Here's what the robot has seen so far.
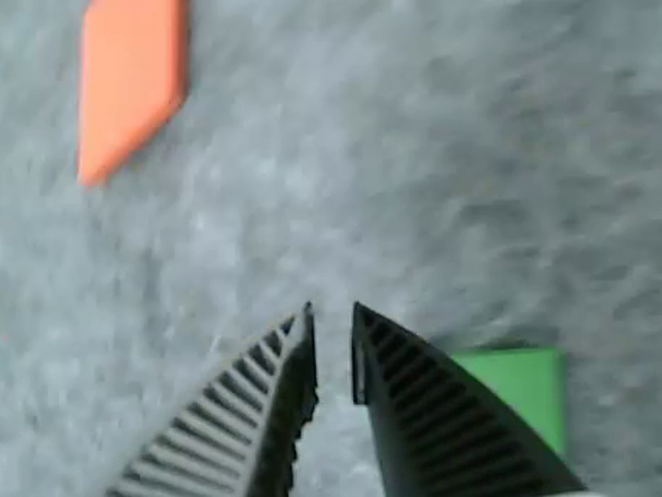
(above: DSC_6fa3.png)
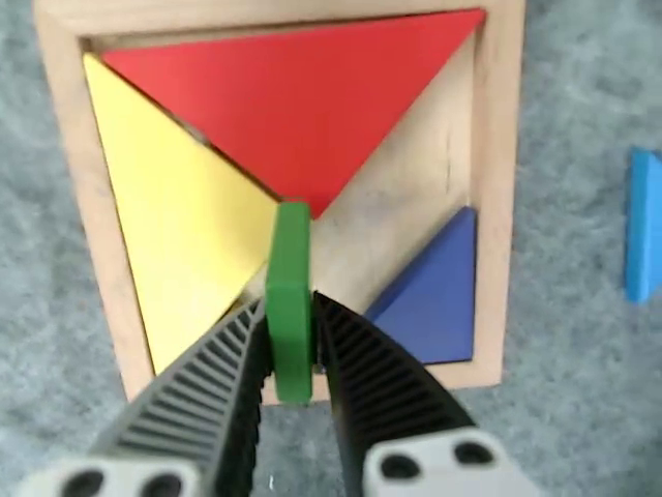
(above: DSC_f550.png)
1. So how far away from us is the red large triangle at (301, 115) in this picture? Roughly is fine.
approx. 12 centimeters
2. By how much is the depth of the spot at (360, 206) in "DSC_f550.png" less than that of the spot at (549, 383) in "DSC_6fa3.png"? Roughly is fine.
2 centimeters
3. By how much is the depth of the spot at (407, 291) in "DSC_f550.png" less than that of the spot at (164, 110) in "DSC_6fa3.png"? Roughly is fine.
4 centimeters
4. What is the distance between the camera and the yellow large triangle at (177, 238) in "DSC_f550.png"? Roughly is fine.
approx. 13 centimeters
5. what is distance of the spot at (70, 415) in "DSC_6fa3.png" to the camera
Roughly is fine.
approx. 19 centimeters
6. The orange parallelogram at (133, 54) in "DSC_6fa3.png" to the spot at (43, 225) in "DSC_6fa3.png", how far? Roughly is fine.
approx. 6 centimeters
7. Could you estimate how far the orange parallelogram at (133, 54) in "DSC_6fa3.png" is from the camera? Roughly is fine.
approx. 18 centimeters
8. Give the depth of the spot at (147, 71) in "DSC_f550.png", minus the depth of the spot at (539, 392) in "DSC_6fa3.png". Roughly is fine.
-4 centimeters
